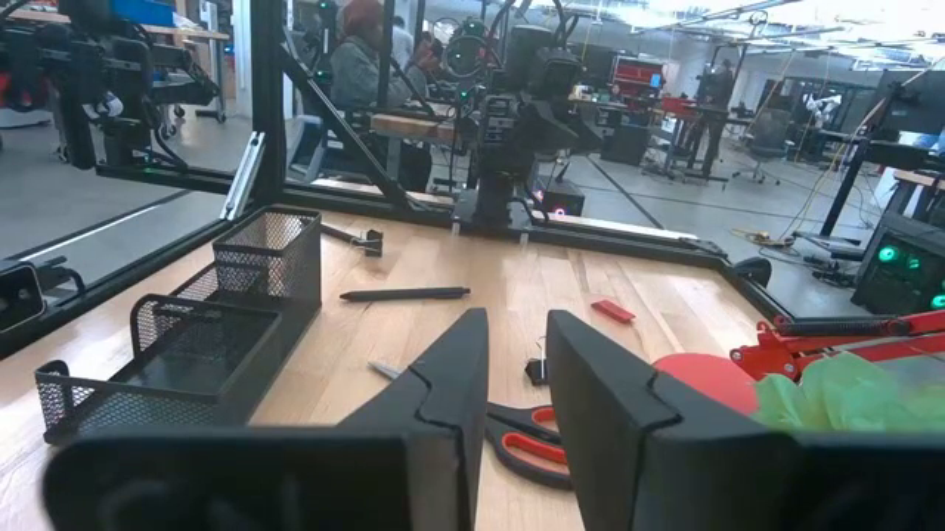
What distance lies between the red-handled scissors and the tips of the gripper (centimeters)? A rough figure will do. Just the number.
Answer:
25
